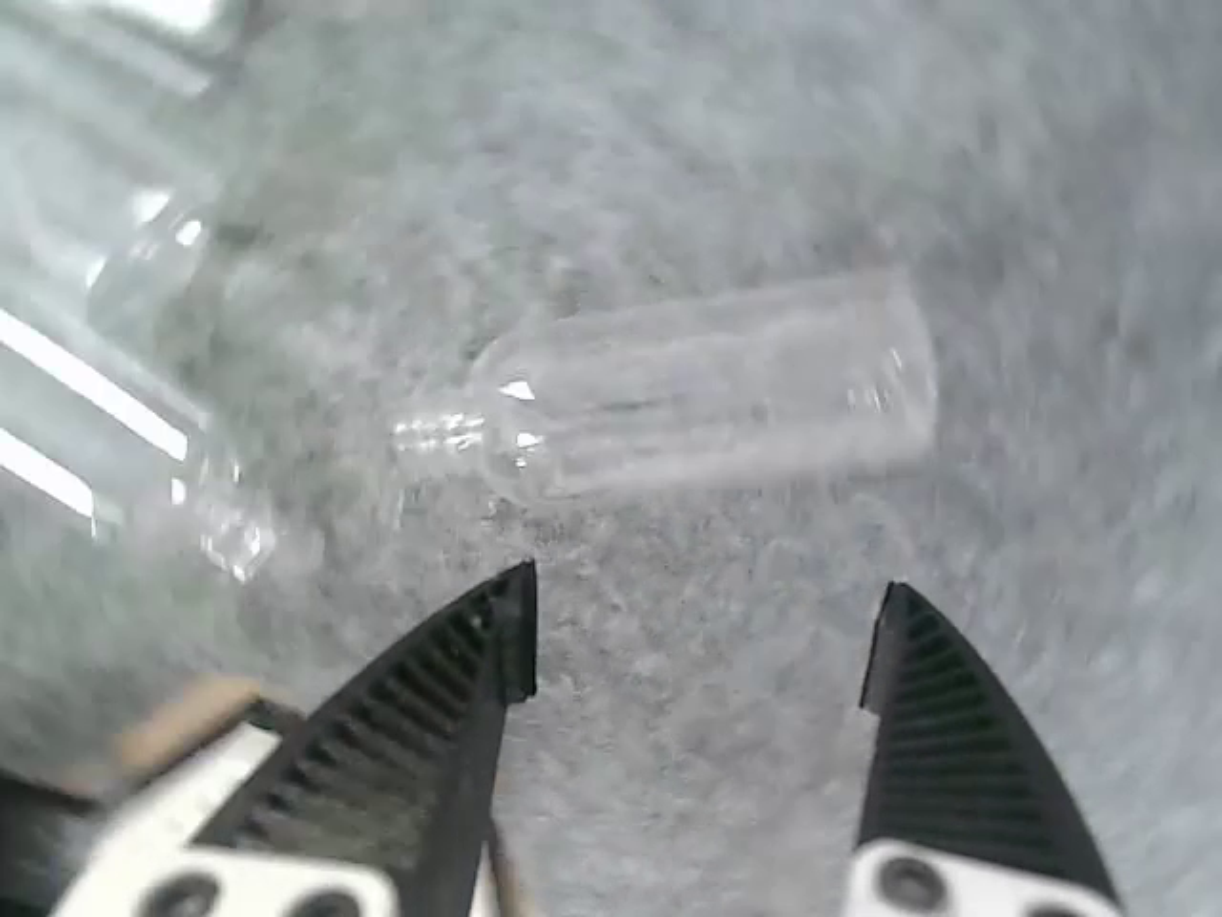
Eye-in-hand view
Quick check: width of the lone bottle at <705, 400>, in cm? Around 4.7 centimeters, I'd say.
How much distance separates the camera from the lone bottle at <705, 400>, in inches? It's roughly 8.4 inches from the lens.
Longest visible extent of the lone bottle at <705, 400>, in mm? About 136 millimeters, I think.
